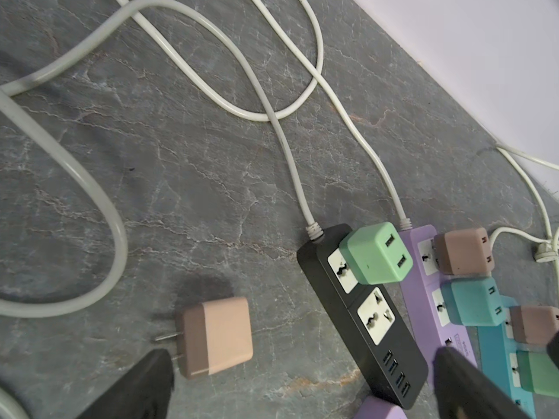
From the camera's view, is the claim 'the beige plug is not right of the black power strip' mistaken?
no

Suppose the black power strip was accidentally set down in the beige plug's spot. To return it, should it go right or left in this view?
right

